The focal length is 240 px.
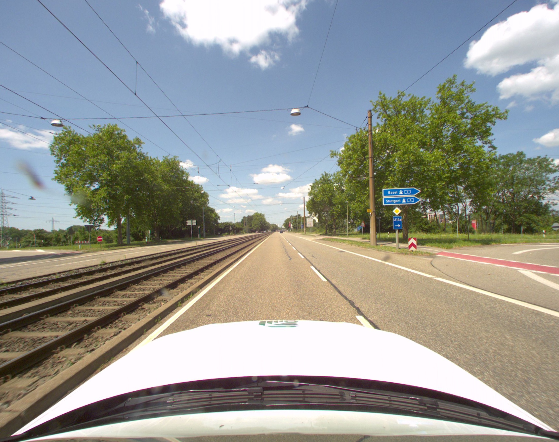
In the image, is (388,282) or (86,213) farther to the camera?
(86,213)

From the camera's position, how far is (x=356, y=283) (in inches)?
267

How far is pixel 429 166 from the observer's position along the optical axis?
2096 cm

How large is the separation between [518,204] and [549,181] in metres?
6.74

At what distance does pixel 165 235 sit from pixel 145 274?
60920mm

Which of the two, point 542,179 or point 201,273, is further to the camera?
point 542,179

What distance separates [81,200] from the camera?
95.8ft

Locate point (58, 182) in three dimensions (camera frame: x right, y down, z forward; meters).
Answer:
(-30.95, -5.22, 33.28)

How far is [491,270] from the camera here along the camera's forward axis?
340 inches

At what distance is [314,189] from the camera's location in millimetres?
53559

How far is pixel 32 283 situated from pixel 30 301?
2977 millimetres

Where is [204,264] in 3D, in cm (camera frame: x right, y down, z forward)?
(-378, 217, 1195)

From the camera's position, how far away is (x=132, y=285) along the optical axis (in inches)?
288

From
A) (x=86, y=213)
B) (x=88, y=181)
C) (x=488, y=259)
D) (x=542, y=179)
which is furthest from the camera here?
(x=542, y=179)

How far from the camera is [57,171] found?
3237 cm

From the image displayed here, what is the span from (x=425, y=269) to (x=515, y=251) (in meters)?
10.8

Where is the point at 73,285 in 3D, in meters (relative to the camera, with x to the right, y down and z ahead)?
(-6.19, 1.92, 7.06)

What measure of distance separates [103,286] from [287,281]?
5448mm

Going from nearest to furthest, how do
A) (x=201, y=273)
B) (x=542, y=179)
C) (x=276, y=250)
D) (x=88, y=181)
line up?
1. (x=201, y=273)
2. (x=276, y=250)
3. (x=88, y=181)
4. (x=542, y=179)

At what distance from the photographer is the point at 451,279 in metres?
7.26

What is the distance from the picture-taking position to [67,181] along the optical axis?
31711 millimetres

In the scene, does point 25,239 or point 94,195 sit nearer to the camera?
point 94,195

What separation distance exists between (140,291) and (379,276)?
7.17 meters
